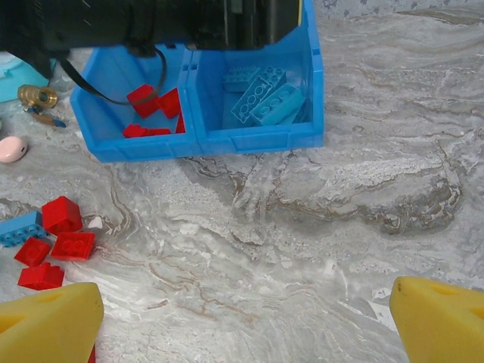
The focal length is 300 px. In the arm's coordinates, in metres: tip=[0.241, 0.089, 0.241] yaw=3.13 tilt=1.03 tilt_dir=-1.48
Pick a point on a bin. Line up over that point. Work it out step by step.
Bin: pixel (228, 139)
Where the gripper would land: (289, 347)
Offset right in the picture ≈ -0.049 m
Offset up in the picture ≈ 0.219 m
Picture right, in the arm's axes = (cos(yaw), sin(yaw)) = (cos(3.13), sin(3.13)) = (-1.000, 0.012)
Picture up, in the arm's axes = (-sin(yaw), cos(yaw)) = (-0.012, -1.000)
Move = offset right × picture right + offset up × picture up = -0.049 × (-1.000, 0.012) + 0.219 × (-0.012, -1.000) = (0.046, -0.220) m
Target = tip + move = (0.241, 0.089) + (0.046, -0.220) = (0.287, -0.131) m
Distance to move = √(0.046² + (-0.220)²) = 0.225 m
Lined up before the move (within 0.02 m)? 0.225 ≥ 0.02, so no
